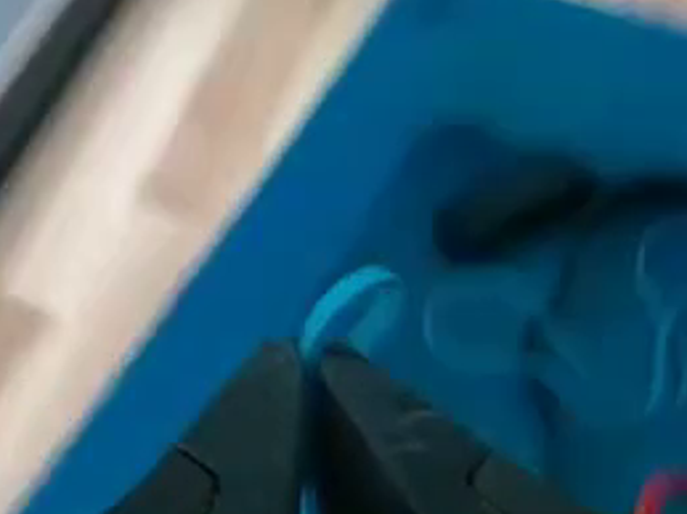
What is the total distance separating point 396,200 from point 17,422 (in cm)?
15.9

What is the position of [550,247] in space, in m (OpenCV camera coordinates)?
(0.071, -0.004, 0.313)

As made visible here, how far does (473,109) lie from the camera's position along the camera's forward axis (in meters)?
0.34

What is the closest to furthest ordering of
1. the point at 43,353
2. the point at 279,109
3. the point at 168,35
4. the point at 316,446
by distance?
1. the point at 316,446
2. the point at 43,353
3. the point at 279,109
4. the point at 168,35

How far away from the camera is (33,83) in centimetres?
35.4

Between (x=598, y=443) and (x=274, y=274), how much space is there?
112 mm

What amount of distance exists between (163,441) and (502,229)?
0.14m

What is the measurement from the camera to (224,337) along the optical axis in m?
0.26

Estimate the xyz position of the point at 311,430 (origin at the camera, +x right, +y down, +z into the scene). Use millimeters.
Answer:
(-4, 18, 90)

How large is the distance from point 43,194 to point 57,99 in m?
0.05

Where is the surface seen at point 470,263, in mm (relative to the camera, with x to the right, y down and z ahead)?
(43, 2, 310)

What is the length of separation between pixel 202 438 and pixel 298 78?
0.30 m

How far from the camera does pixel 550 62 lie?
0.31 metres

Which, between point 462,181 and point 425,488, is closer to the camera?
point 425,488

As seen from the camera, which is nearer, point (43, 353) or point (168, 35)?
point (43, 353)

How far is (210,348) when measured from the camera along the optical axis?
0.845 feet

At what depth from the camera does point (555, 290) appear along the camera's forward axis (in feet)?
1.00

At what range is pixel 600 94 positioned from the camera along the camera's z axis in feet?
1.01

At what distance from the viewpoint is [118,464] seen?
233 millimetres

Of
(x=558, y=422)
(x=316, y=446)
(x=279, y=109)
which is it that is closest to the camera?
(x=316, y=446)

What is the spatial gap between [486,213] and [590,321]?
4.9cm

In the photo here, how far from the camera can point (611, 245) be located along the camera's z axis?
311 mm

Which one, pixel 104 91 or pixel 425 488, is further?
pixel 104 91
